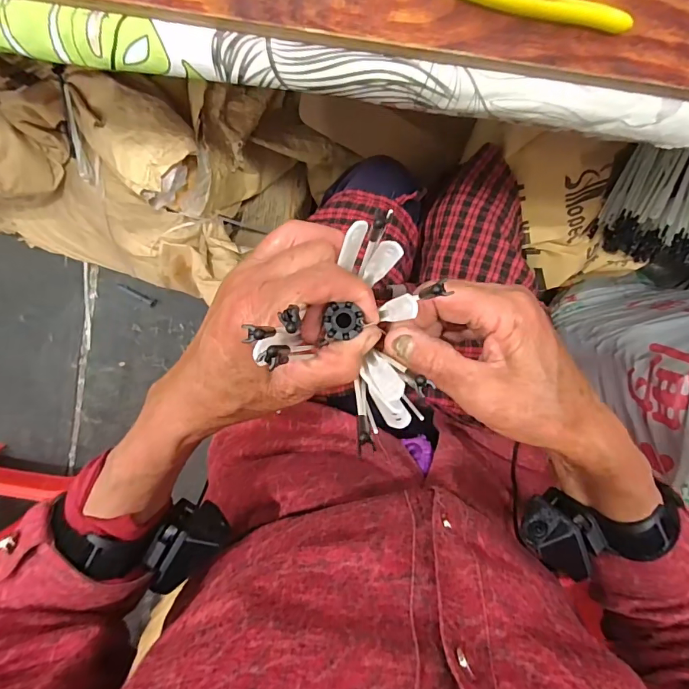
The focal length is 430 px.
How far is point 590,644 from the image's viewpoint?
22.5 centimetres

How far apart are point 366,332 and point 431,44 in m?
0.189

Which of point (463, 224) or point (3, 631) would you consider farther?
point (463, 224)

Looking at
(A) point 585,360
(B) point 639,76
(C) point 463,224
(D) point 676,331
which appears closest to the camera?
(B) point 639,76

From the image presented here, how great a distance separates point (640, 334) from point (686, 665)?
47.3 centimetres

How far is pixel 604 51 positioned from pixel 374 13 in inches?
5.83

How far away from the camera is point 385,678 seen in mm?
183

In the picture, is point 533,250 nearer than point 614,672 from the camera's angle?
No

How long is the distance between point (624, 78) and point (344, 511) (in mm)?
328

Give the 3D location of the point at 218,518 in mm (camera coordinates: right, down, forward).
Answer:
(-86, 120, 320)

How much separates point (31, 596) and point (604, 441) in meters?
0.344

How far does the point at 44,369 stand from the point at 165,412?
1009mm

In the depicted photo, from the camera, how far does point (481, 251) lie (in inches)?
19.56

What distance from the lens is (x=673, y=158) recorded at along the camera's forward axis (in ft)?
1.692

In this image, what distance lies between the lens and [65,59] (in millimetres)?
303

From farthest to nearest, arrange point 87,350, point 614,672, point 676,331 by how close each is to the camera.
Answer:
point 87,350
point 676,331
point 614,672

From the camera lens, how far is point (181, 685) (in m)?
0.178

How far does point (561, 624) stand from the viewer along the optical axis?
231 millimetres

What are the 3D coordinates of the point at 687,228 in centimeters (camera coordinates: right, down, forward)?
(43.6, -14.7, 51.6)

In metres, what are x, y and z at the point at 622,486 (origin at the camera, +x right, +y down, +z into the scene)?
(0.155, 0.078, 0.239)

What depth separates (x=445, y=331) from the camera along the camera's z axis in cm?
28.5

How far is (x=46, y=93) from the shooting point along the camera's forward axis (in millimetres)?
548
